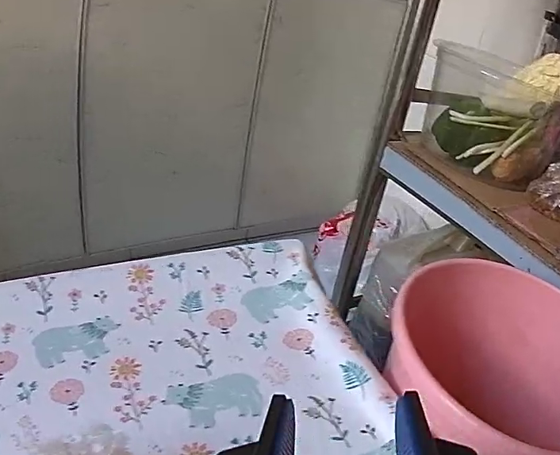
the point at column 145, row 85 camera distance: 967 mm
the point at column 551, row 237 depth value: 513 mm
the point at column 459, row 199 range from camera: 594 mm
camera proximity the point at column 223, row 165 vs the point at column 74, row 157: the point at column 74, row 157
camera-to-point at column 250, row 159 distance: 1197 mm
